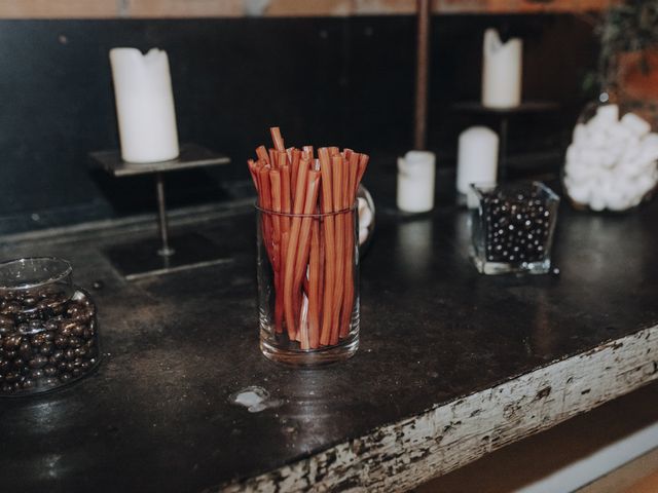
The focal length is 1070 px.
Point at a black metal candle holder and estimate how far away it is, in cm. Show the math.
Location: (165, 244)
Edge pixels: (159, 161), (162, 272)
Apparent span = √((162 - 159)² + (272 - 161)²) = 111 px
Real span ≈ 14.3 cm
Distance from the camera = focal length · real span / apparent span = 1070 · 14.3 / 111 = 137.8 cm
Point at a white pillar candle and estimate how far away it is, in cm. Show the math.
Location: (144, 105)
Edge pixels: (135, 48), (153, 161)
Apparent span = √((153 - 135)² + (161 - 48)²) = 114 px
Real span ≈ 13.9 cm
Distance from the camera = focal length · real span / apparent span = 1070 · 13.9 / 114 = 130.5 cm
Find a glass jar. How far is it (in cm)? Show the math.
Location: (307, 287)
Edge pixels: (307, 215), (307, 365)
Apparent span = 365 - 215 = 150 px
Real span ≈ 14.9 cm
Distance from the camera = focal length · real span / apparent span = 1070 · 14.9 / 150 = 106.3 cm
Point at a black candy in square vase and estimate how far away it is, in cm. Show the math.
Location: (513, 227)
Edge pixels: (505, 272), (522, 183)
Apparent span = √((522 - 505)² + (272 - 183)²) = 91 px
Real span ≈ 11.0 cm
Distance from the camera = focal length · real span / apparent span = 1070 · 11.0 / 91 = 129.3 cm
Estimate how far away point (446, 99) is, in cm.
183.4
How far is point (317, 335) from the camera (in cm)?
107.0
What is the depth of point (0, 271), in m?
1.099
